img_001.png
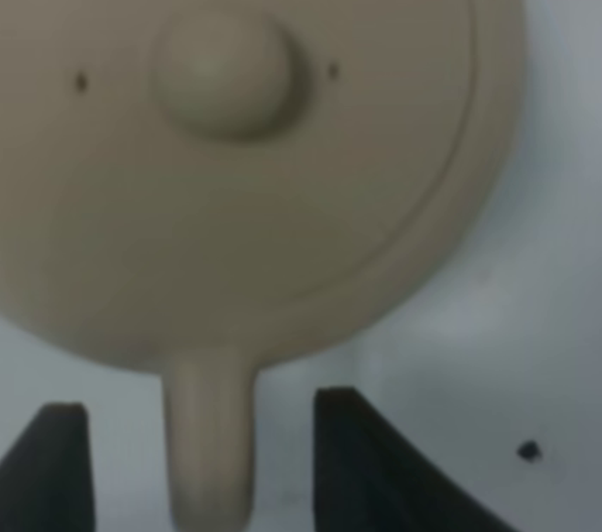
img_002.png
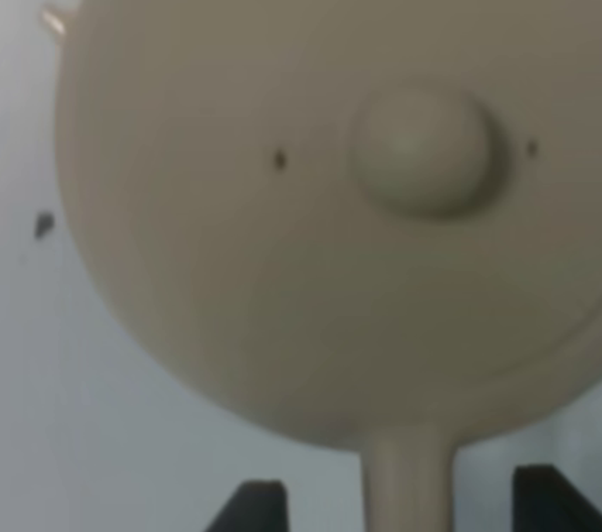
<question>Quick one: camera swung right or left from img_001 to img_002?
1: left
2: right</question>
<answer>1</answer>
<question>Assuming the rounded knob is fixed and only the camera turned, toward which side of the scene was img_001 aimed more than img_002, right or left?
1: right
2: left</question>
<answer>1</answer>
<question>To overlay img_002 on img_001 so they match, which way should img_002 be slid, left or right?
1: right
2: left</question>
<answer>2</answer>
